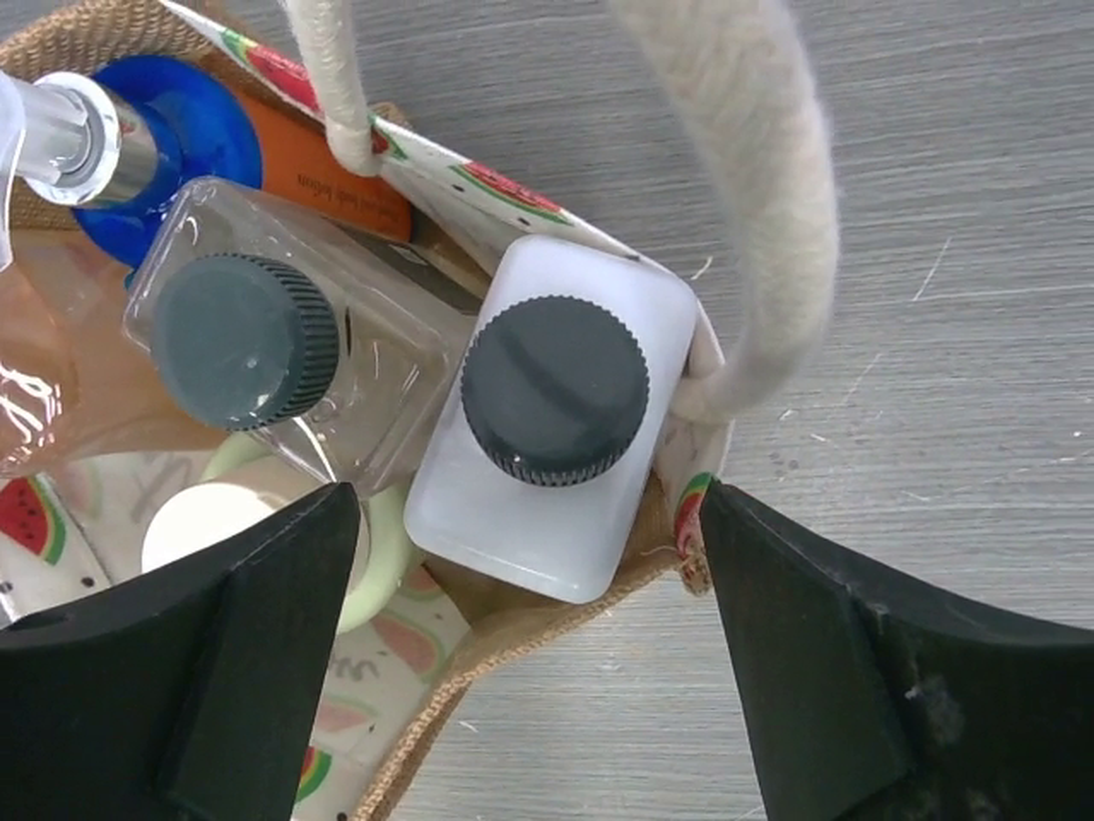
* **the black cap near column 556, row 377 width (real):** 3.7 cm.
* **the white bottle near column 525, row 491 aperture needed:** 4.6 cm.
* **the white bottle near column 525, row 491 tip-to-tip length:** 7.6 cm.
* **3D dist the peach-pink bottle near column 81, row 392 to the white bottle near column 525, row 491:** 11.3 cm.
